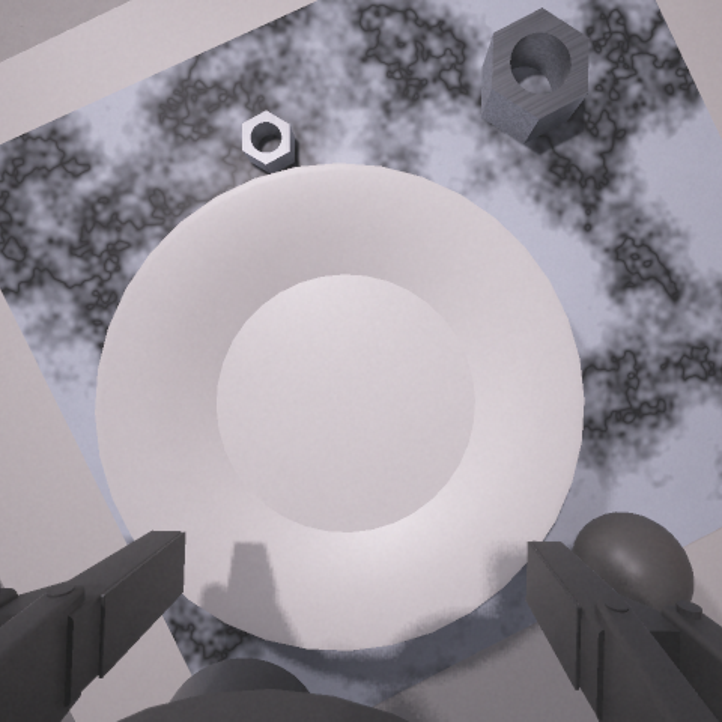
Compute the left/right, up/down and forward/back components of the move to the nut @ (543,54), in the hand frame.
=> right: 74 mm, up: 191 mm and forward: 52 mm
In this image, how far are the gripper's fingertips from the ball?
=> roughly 101 mm
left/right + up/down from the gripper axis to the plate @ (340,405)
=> left: 12 mm and up: 43 mm
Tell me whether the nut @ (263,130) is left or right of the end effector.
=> left
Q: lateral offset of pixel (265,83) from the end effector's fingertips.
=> left: 45 mm
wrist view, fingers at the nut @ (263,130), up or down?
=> up
